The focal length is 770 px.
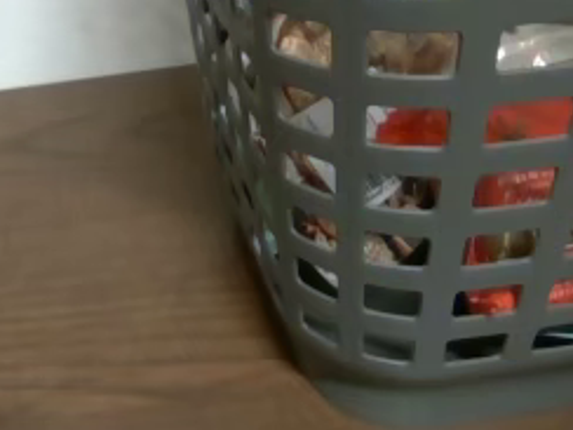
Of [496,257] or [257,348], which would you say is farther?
[257,348]

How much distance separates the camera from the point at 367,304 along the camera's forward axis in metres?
0.27

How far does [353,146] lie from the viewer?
0.23 m

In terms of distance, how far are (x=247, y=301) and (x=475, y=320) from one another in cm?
13.2

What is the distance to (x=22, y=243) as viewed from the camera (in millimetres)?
411

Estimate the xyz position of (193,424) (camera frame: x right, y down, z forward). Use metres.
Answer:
(-0.038, 0.085, 0.312)

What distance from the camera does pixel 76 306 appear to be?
367mm

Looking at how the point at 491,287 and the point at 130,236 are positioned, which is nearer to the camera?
the point at 491,287

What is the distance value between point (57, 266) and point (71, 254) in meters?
0.01

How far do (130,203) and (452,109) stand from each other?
10.62 inches

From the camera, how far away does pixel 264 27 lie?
22.1cm

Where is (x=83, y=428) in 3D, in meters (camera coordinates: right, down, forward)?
(-0.083, 0.088, 0.305)

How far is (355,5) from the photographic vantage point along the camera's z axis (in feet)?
0.64

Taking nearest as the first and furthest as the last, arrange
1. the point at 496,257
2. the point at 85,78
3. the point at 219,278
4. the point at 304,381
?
the point at 496,257 < the point at 304,381 < the point at 219,278 < the point at 85,78

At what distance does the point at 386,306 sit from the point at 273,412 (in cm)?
7.7

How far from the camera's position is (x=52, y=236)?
41.6 centimetres

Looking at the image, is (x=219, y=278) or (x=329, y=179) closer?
(x=329, y=179)

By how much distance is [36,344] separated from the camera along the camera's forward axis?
0.34 m

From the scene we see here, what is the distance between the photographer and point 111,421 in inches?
12.20

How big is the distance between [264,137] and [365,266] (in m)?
0.05

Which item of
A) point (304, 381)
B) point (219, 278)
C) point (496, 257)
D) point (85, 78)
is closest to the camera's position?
point (496, 257)

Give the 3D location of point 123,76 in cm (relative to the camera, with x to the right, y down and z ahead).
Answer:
(-13.2, -11.2, 60.2)

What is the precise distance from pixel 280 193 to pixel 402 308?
0.190ft
